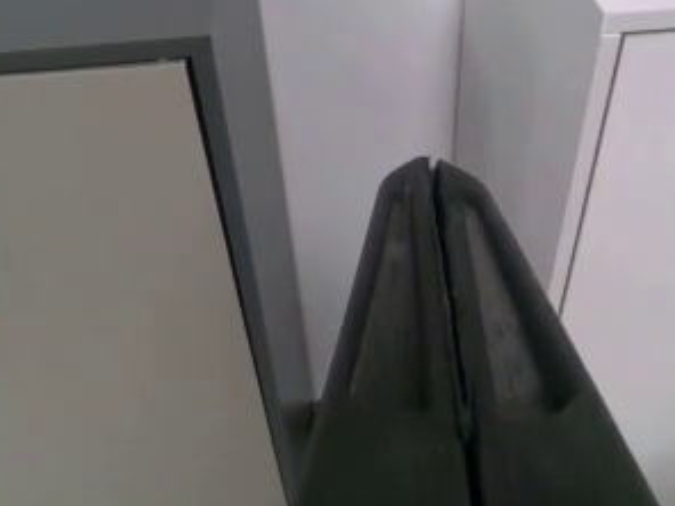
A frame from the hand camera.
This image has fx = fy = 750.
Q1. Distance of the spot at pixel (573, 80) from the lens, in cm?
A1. 33.5

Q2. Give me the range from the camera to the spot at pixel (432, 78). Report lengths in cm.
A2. 60.5

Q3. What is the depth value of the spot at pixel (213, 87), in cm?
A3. 32.0

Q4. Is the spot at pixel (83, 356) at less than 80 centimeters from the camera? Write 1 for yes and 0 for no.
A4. 1

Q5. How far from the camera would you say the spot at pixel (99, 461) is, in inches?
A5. 20.2

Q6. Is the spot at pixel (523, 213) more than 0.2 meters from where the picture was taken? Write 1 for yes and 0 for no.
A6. 1

